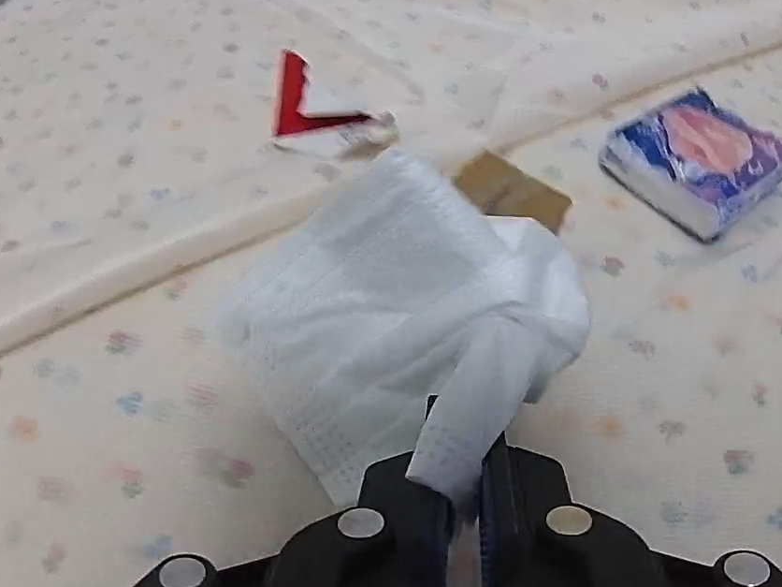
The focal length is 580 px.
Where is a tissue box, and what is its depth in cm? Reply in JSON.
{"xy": [688, 158], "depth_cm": 19.3}
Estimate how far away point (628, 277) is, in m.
0.178
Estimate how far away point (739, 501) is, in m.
0.131
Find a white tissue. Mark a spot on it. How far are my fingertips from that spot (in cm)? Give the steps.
Where the fingertips would meet: at (455, 416), depth ~ 13.1 cm
White tissue: at (398, 298), depth ~ 11.1 cm
Forward = object depth - fingertip depth = 11.1 - 13.1 = -2.0 cm
Right of the fingertips ~ -1.1 cm
Down from the fingertips ~ -2.9 cm
Distance = sqrt(forward**2 + right**2 + down**2) = sqrt((-2.0)**2 + (-1.1)**2 + (-2.9)**2) = 3.7 cm
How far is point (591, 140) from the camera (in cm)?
22.2
